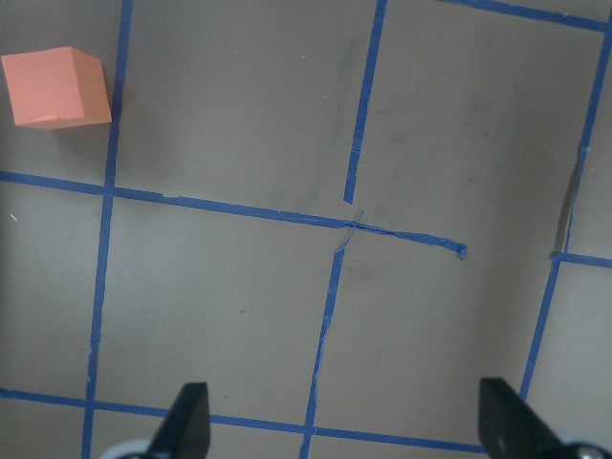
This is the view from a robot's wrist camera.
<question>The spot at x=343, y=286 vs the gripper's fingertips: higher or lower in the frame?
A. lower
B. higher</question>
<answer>B. higher</answer>
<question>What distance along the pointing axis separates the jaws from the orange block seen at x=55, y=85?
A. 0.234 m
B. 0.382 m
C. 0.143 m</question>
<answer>A. 0.234 m</answer>
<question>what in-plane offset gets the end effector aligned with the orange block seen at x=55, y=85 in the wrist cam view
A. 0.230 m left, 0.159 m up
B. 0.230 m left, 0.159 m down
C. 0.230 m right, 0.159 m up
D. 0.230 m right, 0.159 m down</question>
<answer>A. 0.230 m left, 0.159 m up</answer>
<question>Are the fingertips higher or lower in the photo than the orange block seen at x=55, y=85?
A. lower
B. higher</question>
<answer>A. lower</answer>
